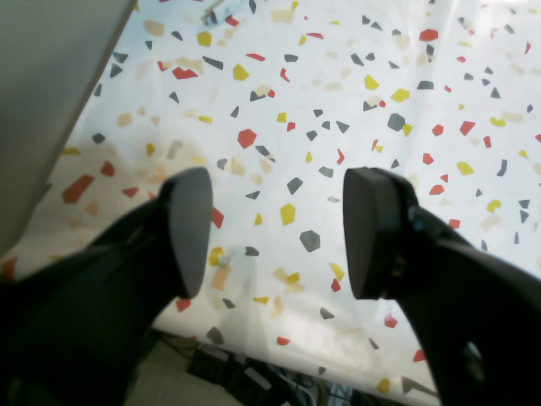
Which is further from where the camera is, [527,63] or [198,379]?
[198,379]

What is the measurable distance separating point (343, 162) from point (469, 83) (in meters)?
0.13

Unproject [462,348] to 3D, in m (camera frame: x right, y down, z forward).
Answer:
(0.043, 0.033, 0.066)

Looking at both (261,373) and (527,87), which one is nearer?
(527,87)

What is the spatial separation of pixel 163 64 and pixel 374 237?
0.20 meters

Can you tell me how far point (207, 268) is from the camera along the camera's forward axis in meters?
0.20

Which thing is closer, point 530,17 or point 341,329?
point 341,329

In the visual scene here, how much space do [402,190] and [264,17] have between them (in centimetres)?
21.1

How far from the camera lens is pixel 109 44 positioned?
0.23 m

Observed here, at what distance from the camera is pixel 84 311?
64 mm

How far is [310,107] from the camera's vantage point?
0.23 meters

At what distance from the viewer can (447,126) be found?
22.9 centimetres

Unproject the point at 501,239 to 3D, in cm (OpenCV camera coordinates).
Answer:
(16.8, 2.7, 21.4)

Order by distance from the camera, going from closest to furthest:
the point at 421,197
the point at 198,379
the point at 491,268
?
1. the point at 491,268
2. the point at 421,197
3. the point at 198,379

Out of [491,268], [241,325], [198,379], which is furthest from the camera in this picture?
[198,379]

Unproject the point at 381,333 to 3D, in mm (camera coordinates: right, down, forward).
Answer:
(72, 84, 194)

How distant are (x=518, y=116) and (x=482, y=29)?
8.0cm

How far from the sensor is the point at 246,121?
0.726ft

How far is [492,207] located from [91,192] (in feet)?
0.91

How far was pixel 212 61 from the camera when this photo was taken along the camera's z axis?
227 millimetres

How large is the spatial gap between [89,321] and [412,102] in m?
0.24

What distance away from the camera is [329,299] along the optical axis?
19.7 centimetres

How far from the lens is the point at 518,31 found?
249mm
